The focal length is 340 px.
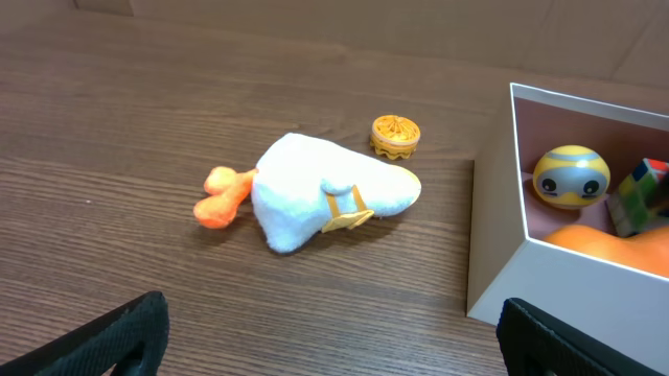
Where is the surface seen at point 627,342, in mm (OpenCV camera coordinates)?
(172, 90, 198)

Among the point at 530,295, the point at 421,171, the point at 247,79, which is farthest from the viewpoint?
the point at 247,79

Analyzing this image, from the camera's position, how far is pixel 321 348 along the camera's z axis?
218 mm

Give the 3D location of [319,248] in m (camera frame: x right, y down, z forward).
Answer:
(-0.013, 0.047, 0.274)

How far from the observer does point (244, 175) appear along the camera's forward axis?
0.252 meters

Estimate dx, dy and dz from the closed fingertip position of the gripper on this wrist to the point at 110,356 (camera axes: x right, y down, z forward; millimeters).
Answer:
(-47, 2, -24)

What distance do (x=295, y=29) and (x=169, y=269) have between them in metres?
0.462

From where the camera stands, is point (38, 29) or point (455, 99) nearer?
point (455, 99)

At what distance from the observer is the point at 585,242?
0.227 m

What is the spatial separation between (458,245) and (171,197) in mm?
252

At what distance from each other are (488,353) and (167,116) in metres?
0.387

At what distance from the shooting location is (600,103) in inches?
11.68

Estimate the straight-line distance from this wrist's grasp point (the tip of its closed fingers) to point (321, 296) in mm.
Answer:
155

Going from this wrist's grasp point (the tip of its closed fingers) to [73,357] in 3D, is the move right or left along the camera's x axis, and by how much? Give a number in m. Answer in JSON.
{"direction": "left", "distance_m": 0.048}

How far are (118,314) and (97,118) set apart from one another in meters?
0.380

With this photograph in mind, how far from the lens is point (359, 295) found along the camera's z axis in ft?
0.810

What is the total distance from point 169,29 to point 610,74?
0.732 meters

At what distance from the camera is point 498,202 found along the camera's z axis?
0.242 meters

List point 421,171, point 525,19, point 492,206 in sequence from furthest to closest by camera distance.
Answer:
point 525,19 → point 421,171 → point 492,206

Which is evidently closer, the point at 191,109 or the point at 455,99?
the point at 191,109

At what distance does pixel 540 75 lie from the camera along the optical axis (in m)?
0.548

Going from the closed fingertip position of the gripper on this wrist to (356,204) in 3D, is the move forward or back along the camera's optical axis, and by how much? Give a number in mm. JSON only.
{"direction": "forward", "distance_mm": 147}

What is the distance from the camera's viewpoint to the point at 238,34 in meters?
0.571

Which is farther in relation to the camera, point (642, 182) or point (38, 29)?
point (38, 29)

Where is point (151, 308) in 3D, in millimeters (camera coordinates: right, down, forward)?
(-48, 31, 87)

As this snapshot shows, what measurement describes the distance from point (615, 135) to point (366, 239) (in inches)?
9.83

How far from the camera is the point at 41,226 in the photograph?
0.875 feet
